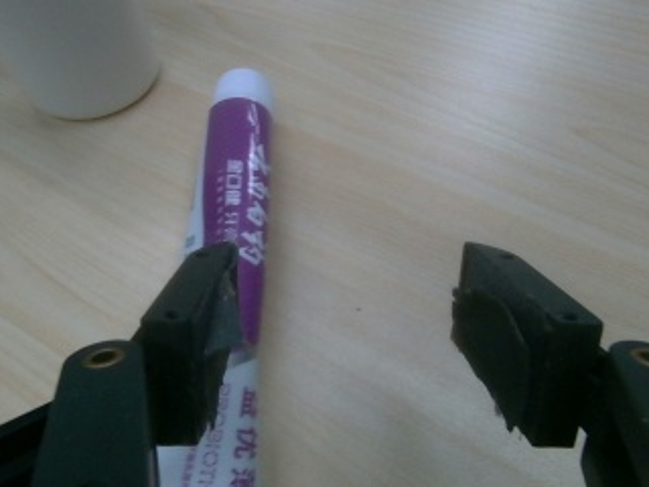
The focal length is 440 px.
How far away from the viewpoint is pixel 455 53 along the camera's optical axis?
24.4cm

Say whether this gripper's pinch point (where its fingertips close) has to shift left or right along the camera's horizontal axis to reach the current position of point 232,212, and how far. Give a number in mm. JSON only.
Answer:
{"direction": "left", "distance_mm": 36}

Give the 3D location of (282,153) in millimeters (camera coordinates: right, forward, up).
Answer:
(-19, 204, 42)

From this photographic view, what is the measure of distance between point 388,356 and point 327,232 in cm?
5.5

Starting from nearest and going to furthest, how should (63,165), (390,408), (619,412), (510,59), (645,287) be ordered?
(619,412) < (390,408) < (645,287) < (63,165) < (510,59)

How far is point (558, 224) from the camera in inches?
7.12

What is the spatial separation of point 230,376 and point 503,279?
0.07m

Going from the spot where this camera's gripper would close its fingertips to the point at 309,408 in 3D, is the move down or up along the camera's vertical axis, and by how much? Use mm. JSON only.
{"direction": "down", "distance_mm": 47}

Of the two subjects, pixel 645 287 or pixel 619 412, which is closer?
pixel 619 412

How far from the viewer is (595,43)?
9.75 inches

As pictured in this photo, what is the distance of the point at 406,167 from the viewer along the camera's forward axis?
0.650 feet

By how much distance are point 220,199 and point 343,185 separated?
0.197 ft

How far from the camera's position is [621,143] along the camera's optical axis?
20.5cm

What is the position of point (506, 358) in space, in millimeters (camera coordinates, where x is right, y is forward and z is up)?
(32, 80, -20)

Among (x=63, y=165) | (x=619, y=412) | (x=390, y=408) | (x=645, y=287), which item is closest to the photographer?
(x=619, y=412)

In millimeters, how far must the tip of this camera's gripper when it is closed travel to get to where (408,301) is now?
58

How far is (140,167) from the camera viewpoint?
200 mm

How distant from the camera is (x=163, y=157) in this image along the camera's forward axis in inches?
8.00

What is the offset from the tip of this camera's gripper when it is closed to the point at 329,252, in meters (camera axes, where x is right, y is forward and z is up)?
(-0.003, 0.061, 0.003)

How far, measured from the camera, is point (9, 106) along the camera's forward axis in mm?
227

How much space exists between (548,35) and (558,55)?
0.02m

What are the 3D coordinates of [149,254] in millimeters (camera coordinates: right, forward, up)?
(-70, 174, -4)

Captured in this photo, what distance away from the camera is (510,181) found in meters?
0.19

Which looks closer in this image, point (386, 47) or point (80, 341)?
point (80, 341)

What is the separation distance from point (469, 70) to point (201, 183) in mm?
158

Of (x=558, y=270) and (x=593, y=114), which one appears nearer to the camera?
(x=558, y=270)

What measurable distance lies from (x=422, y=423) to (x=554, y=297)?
79mm
